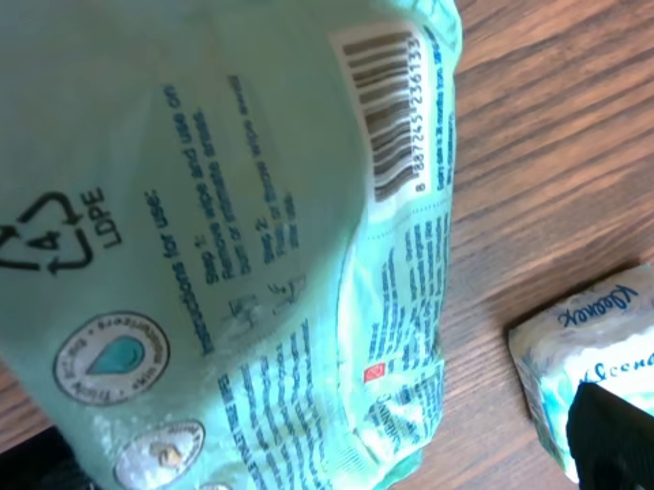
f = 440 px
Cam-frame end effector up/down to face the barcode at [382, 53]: up
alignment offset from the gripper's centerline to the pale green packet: 0.022 m to the left, 0.058 m up
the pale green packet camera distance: 0.059 m
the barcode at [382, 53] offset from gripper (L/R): 0.003 m to the right
